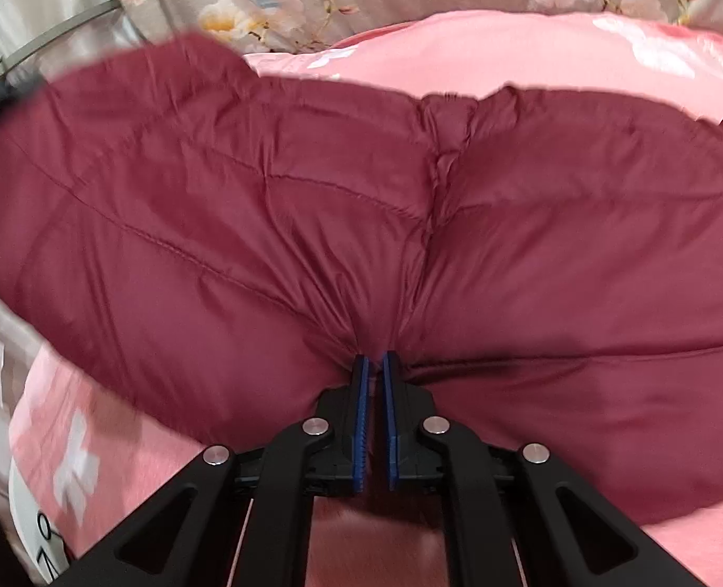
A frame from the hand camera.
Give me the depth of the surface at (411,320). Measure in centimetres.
12.2 centimetres
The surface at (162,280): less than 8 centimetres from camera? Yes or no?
no
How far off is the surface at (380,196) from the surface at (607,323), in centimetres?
11.1 centimetres
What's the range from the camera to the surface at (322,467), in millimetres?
68 millimetres
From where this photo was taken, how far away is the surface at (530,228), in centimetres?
11.5 centimetres
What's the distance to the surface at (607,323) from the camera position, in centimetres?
9.3 centimetres
